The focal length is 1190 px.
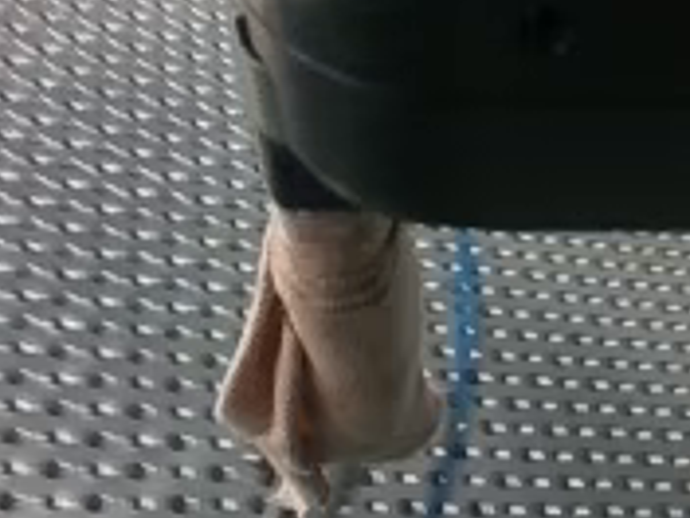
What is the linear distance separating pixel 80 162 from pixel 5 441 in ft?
0.521

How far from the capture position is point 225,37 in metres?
0.666

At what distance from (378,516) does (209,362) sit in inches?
3.81

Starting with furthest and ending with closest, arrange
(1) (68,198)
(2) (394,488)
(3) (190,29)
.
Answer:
(3) (190,29)
(1) (68,198)
(2) (394,488)

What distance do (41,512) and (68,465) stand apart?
22 millimetres

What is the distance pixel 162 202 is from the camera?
21.80 inches

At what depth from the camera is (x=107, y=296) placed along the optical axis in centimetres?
50.3

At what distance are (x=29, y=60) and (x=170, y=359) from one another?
0.198 metres

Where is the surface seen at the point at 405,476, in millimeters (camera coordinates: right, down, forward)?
(23, 86, 466)

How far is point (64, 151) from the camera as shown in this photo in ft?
1.854

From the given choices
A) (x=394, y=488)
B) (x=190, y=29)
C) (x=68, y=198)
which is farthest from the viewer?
(x=190, y=29)

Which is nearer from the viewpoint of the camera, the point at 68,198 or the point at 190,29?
the point at 68,198

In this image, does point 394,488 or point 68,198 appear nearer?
point 394,488

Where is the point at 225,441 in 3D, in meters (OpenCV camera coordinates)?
(-0.045, 0.070, 0.460)

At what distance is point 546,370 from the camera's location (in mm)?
526

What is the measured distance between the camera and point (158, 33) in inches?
25.72

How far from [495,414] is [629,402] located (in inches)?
2.67

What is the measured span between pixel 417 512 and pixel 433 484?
0.015 m

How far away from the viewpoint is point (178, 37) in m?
0.656

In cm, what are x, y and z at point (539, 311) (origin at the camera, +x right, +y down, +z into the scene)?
(9.1, 2.5, 55.6)

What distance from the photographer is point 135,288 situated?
1.674 ft

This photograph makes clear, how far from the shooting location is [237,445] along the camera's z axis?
45.9 cm
